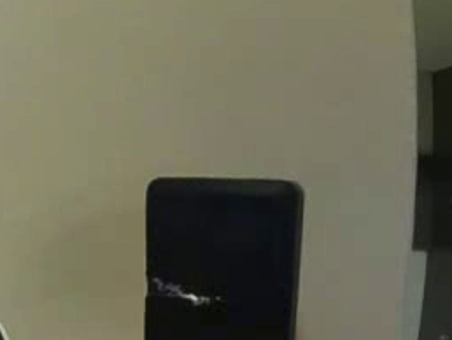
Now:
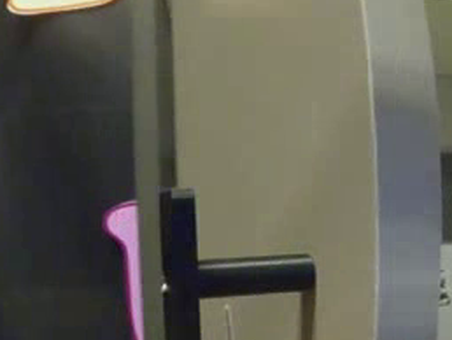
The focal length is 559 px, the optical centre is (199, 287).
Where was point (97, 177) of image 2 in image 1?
out of view
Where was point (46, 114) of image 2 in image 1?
out of view
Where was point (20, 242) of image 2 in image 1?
out of view
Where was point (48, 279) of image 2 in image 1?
out of view
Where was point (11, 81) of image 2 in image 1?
out of view
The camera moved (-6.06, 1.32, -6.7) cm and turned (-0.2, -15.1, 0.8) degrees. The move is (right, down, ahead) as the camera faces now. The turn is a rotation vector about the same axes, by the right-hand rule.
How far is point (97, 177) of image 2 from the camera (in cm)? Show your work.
Same point in image 1: out of view, so can't triangulate
Depth ~ 71.6 cm
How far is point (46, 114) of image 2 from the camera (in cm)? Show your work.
Same point in image 1: out of view, so can't triangulate
Depth ~ 70.3 cm
